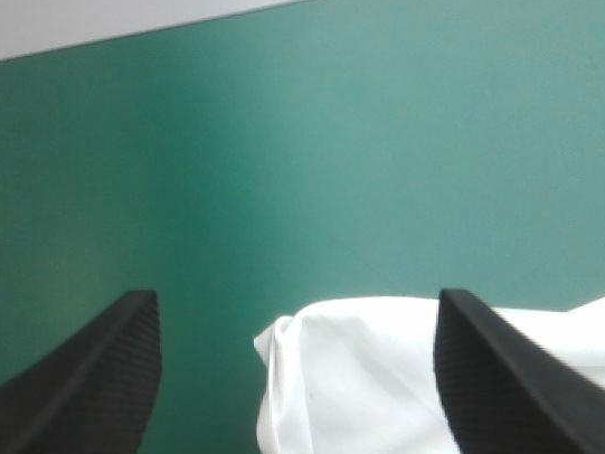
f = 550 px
Question: hey which is further back, point <575, 353> or point <139, 205>
Answer in JSON.
Answer: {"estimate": "point <139, 205>"}

Question: depth of point <246, 225>
[centimetres] Roughly is fine. Answer in JSON.
Answer: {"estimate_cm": 33}

Question: What is the distance between the camera and point <355, 408> (centimetres)? Roughly is fine. Answer in JSON.
Answer: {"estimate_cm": 28}

Question: Depth check: is point <115, 59> in front of point <213, 271> from the camera's point of view? Answer in JSON.
Answer: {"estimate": false}

Question: distance from camera to point <202, 173> (centimetres)? Roughly is fine. Answer in JSON.
Answer: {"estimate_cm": 35}

Question: From point <575, 353>, how far is point <139, 205> (centimetres)? Roughly is fine. Answer in JSON.
Answer: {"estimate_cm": 26}

